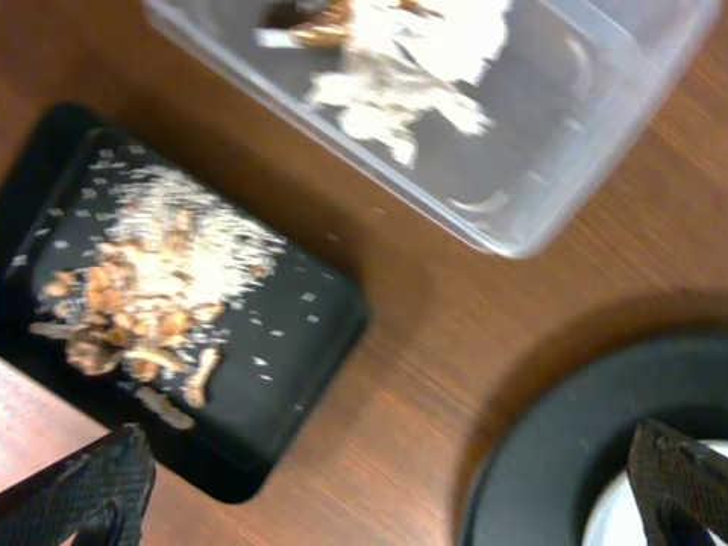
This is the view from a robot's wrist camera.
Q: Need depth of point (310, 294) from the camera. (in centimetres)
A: 37.8
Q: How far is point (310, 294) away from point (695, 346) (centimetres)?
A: 29.2
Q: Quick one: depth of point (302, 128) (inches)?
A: 14.6
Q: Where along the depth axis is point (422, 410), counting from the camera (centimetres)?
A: 37.8
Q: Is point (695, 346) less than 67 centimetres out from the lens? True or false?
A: True
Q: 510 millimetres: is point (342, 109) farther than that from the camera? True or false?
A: False
